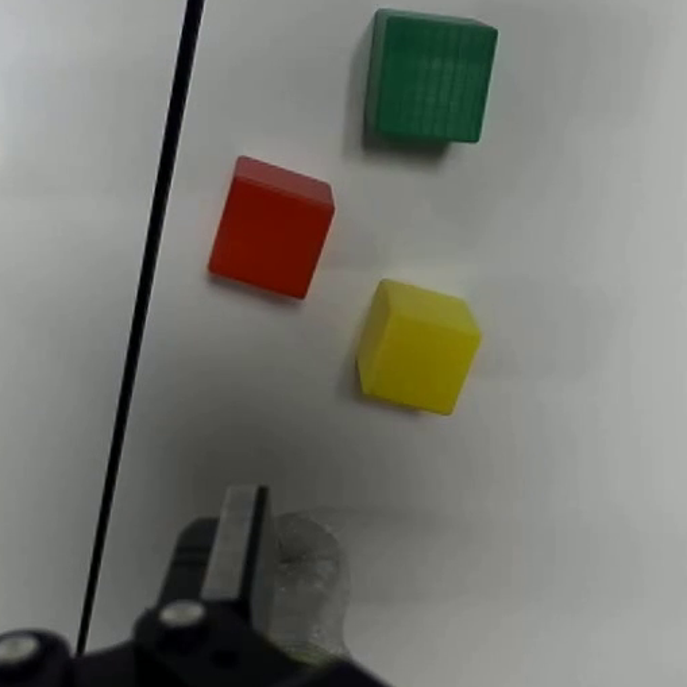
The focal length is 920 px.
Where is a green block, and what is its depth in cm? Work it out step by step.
Position in the image: (431, 61)
Edge pixels: (370, 71), (488, 86)
Apparent size = √((488 − 370)² + (86 − 71)²) = 119 px
Physical size ≈ 5.3 cm
Depth = focal length × physical size ÷ apparent size = 920 × 5.3 ÷ 119 = 41.0 cm
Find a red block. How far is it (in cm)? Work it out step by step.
Position in the image: (280, 205)
Edge pixels: (223, 213), (323, 243)
Apparent size = √((323 − 223)² + (243 − 213)²) = 104 px
Physical size ≈ 4.9 cm
Depth = focal length × physical size ÷ apparent size = 920 × 4.9 ÷ 104 = 43.3 cm
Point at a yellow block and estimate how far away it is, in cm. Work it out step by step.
Position in the image: (419, 334)
Edge pixels: (401, 404), (433, 292)
Apparent size = √((433 − 401)² + (404 − 292)²) = 116 px
Physical size ≈ 6.1 cm
Depth = focal length × physical size ÷ apparent size = 920 × 6.1 ÷ 116 = 48.4 cm
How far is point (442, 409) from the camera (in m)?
0.48
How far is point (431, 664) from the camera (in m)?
0.63
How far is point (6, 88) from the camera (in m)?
0.45
